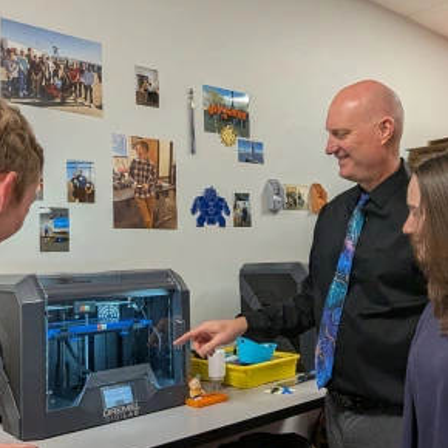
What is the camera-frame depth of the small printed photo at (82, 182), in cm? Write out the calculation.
Opposite edges: (80, 160), (81, 202)
Actual span across the view ≈ 14.7 cm
Apparent span = sqrt((81 - 80)^2 + (202 - 160)^2) = 42 px
Focal length ≈ 570 px
Depth = focal length * actual span / apparent span = 570 * 14.7 / 42 = 199.5 cm
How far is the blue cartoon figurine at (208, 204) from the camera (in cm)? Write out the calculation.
Opposite edges: (210, 186), (210, 226)
Actual span across the view ≈ 16.4 cm
Apparent span = 226 - 186 = 40 px
Depth = focal length * actual span / apparent span = 570 * 16.4 / 40 = 233.7 cm
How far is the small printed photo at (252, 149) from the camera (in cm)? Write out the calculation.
Opposite edges: (237, 151), (264, 151)
Actual span across the view ≈ 12.0 cm
Apparent span = 264 - 237 = 27 px
Depth = focal length * actual span / apparent span = 570 * 12.0 / 27 = 253.3 cm
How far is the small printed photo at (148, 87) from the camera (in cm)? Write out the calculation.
Opposite edges: (146, 67), (147, 106)
Actual span across the view ≈ 14.8 cm
Apparent span = sqrt((147 - 146)^2 + (106 - 67)^2) = 39 px
Depth = focal length * actual span / apparent span = 570 * 14.8 / 39 = 216.3 cm
